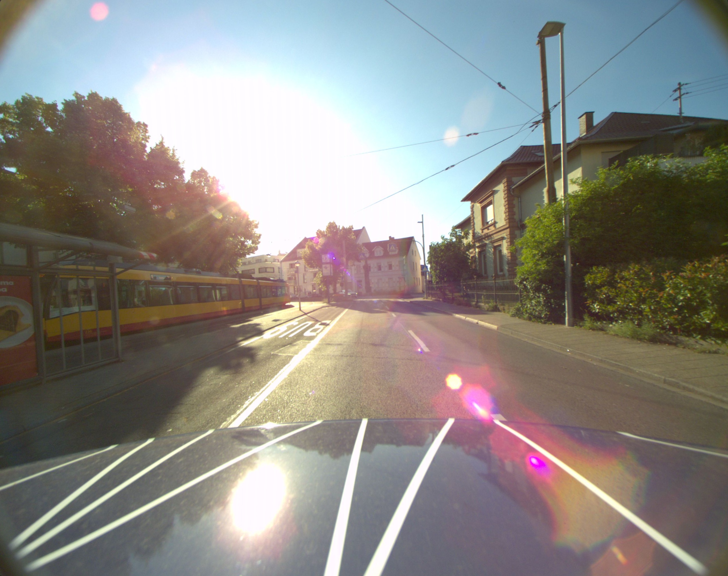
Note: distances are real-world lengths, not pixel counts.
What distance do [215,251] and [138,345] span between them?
1620 cm

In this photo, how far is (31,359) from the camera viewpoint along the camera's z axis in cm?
432

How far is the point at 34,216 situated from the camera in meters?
12.8

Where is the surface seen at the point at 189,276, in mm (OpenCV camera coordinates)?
(-10682, -895, 15485)

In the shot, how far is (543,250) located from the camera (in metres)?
7.82

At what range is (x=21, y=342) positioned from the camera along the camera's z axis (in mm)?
4245

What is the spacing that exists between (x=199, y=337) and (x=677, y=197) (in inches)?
656

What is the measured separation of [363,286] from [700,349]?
55060 millimetres

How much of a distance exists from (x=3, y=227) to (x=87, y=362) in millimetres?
10780

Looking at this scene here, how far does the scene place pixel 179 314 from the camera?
13880 millimetres

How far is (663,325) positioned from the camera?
5.19m

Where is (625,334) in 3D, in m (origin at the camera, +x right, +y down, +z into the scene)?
(5.91, 0.98, 5.81)

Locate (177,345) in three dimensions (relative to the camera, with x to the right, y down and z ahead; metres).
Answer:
(-6.59, 1.90, 8.96)

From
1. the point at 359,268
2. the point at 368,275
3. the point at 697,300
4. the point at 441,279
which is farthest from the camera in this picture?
the point at 359,268

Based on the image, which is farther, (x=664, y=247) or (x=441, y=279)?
(x=441, y=279)

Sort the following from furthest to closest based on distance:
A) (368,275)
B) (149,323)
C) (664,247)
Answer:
(368,275), (149,323), (664,247)

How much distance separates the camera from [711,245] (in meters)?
6.87

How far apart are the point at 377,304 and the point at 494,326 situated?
15299mm

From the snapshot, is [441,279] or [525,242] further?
[441,279]

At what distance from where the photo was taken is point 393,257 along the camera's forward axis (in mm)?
56949

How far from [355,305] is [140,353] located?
17.0 m

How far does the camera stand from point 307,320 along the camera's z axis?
14515 millimetres
